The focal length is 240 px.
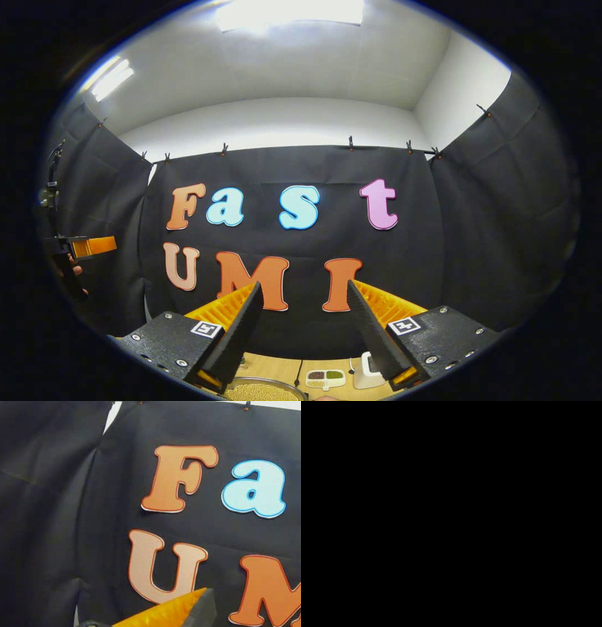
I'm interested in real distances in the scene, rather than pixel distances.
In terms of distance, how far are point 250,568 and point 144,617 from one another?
661 millimetres

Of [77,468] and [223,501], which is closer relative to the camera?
[223,501]

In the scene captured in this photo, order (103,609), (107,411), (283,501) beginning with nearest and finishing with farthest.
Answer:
(283,501), (103,609), (107,411)

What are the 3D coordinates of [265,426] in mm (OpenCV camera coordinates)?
(451, -404, 801)

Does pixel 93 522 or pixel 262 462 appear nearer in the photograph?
pixel 262 462

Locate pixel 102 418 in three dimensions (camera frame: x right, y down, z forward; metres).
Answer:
(-0.322, -0.567, 1.231)

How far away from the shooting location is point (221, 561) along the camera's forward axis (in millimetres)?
766

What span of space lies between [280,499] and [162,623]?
0.743 m

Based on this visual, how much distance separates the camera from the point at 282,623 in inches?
24.13

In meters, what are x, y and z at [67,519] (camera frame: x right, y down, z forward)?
(-0.383, 0.041, 1.005)

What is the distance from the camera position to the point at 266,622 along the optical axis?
643 millimetres

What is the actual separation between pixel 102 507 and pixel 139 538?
237 mm

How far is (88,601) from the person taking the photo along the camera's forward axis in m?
0.938

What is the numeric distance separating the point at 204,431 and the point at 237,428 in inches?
5.77

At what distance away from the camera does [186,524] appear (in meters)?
0.868

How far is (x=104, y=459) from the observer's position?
108.9 cm

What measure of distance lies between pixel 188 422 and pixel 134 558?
70.5cm

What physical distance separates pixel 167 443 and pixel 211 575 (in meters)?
0.647

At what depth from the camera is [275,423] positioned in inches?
30.82

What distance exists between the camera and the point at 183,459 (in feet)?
3.056

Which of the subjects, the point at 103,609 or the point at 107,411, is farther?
the point at 107,411

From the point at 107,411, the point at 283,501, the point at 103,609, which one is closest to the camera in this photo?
the point at 283,501

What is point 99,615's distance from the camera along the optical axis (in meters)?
0.924
